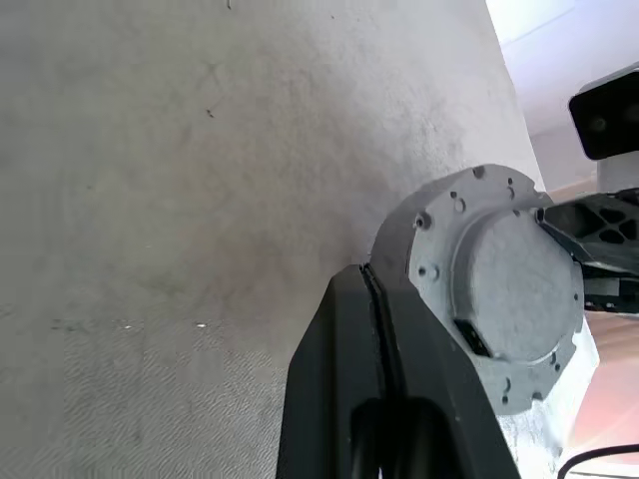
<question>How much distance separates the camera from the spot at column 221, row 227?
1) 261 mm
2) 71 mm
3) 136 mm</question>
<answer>3) 136 mm</answer>
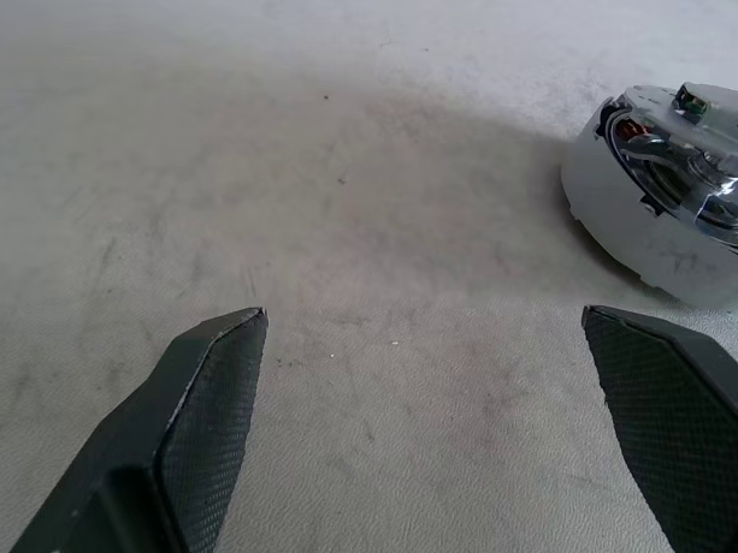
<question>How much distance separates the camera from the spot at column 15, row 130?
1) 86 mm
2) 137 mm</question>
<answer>2) 137 mm</answer>
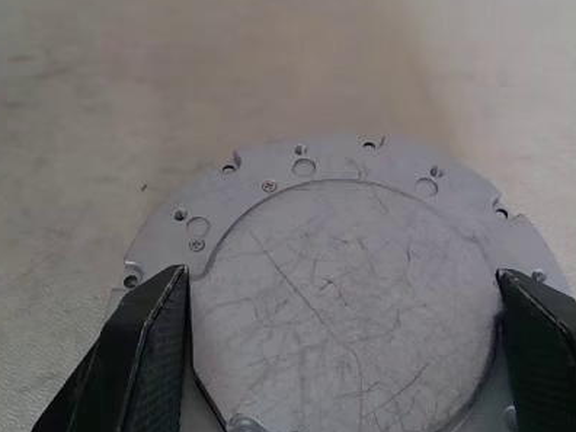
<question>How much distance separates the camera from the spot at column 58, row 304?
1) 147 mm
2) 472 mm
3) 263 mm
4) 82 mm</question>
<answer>1) 147 mm</answer>
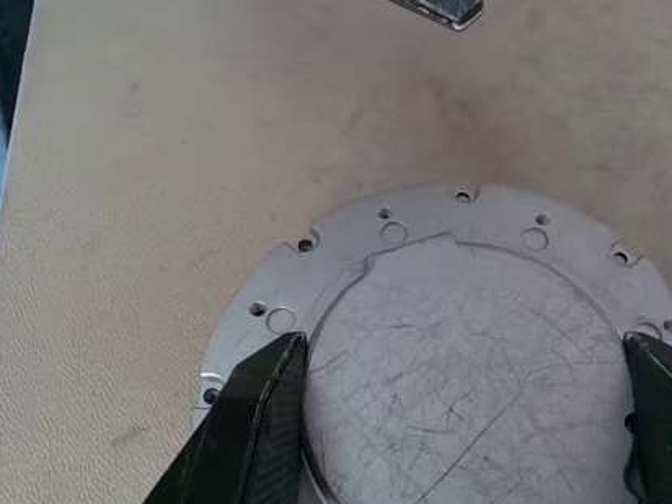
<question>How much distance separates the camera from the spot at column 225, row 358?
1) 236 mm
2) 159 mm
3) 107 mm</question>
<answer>3) 107 mm</answer>
